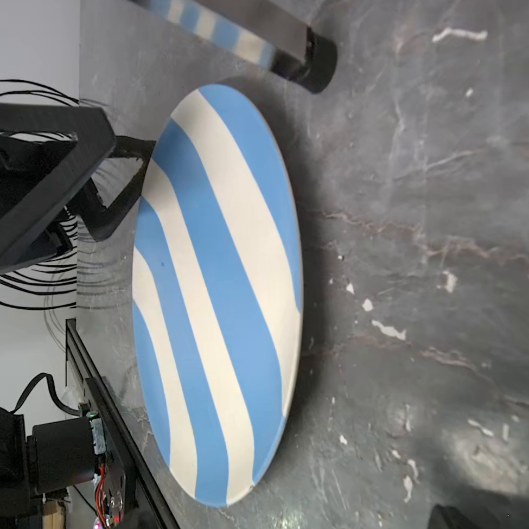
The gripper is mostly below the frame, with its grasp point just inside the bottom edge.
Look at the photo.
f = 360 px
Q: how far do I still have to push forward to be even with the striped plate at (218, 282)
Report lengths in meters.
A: 0.108 meters
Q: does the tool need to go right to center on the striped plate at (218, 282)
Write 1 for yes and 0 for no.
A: 0
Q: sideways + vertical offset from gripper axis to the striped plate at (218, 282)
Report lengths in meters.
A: left by 0.034 meters, up by 0.021 meters
